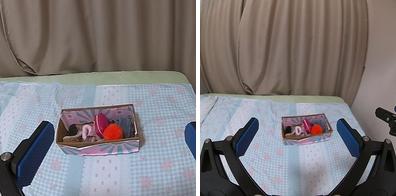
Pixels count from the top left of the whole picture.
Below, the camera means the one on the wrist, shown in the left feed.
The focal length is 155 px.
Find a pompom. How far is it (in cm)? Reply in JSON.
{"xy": [113, 132], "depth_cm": 52.5}
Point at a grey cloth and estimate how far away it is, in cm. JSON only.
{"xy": [124, 124], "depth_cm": 58.2}
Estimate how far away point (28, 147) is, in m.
0.072
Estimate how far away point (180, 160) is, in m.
0.491
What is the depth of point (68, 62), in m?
0.967
